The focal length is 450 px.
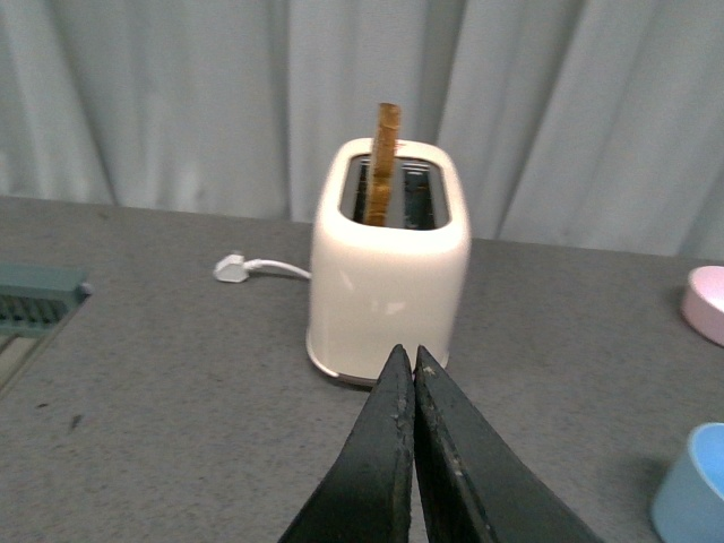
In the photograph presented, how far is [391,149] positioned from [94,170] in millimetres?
514

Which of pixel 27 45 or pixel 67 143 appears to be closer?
pixel 27 45

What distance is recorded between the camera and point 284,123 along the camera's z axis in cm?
59.8

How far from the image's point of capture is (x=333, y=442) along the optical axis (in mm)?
375

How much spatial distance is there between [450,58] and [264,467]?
0.490m

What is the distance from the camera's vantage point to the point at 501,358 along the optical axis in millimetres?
470

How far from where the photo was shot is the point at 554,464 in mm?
375

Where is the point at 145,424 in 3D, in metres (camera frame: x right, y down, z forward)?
(-0.181, 0.123, 0.376)

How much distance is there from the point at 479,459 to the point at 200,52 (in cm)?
59.8

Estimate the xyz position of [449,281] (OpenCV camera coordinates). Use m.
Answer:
(0.069, 0.002, 0.352)

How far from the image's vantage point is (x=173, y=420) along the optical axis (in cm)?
38.1

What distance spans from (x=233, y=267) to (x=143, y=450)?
0.759 feet

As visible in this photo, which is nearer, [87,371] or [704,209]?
[87,371]

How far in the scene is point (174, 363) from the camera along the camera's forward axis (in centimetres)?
43.3

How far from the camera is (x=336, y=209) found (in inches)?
14.21

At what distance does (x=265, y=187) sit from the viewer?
64.7 cm

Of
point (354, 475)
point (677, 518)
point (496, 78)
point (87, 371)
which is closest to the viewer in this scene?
point (354, 475)

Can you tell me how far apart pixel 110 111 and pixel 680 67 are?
709 millimetres

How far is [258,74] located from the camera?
55.5cm

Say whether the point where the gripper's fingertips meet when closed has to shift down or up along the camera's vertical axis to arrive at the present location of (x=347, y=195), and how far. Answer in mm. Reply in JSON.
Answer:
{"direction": "up", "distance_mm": 89}

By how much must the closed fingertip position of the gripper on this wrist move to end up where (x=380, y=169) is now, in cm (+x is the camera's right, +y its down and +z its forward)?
(0.4, -9.8, 22.8)

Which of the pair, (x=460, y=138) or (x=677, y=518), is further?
(x=460, y=138)

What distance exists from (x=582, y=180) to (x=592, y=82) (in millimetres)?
127

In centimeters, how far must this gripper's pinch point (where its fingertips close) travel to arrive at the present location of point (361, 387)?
33.2

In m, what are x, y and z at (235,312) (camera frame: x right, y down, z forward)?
(-0.138, 0.038, 0.497)

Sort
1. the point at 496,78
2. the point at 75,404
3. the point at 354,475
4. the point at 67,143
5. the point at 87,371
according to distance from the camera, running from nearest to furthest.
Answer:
the point at 354,475 < the point at 75,404 < the point at 87,371 < the point at 496,78 < the point at 67,143

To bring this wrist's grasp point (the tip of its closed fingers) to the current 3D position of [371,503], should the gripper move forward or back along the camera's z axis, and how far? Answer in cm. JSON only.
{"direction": "back", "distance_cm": 4.3}
